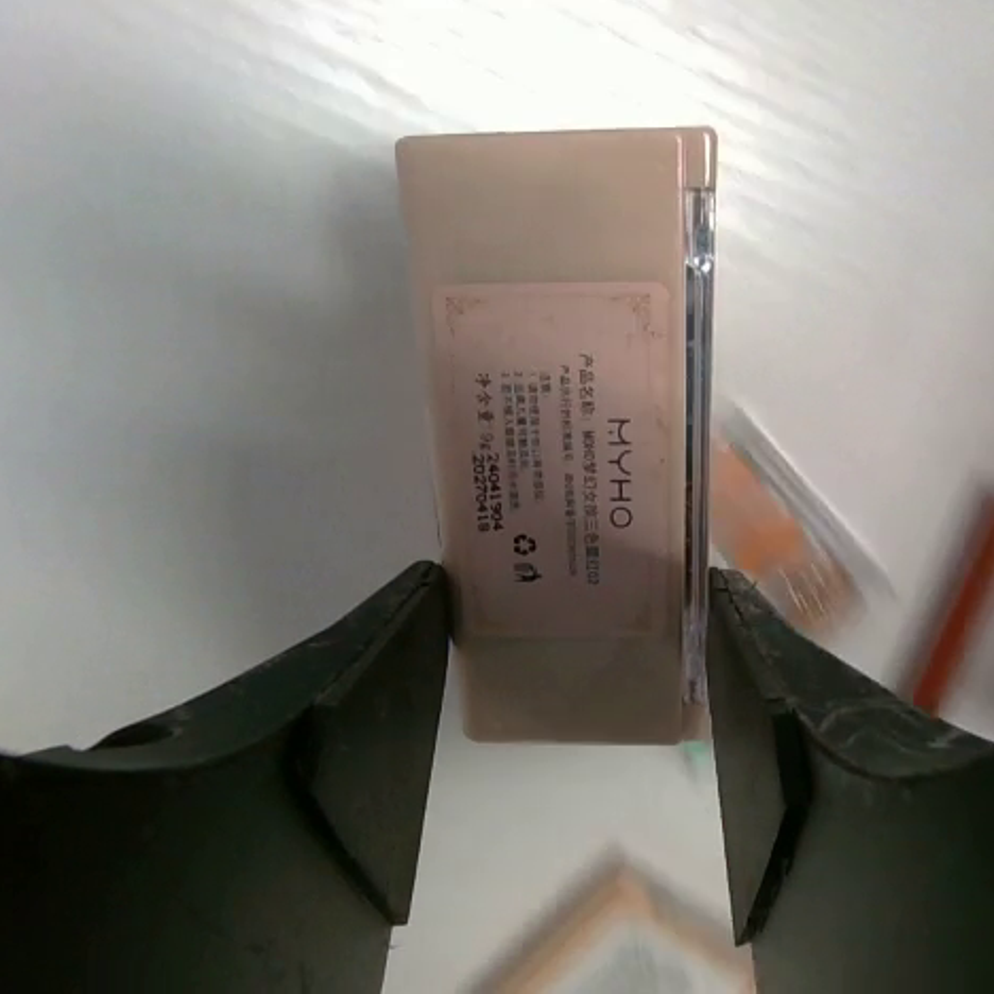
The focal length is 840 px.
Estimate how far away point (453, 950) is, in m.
0.234
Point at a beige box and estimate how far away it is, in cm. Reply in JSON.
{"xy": [551, 241], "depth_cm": 11.9}
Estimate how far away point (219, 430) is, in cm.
17.6
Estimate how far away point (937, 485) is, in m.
0.225
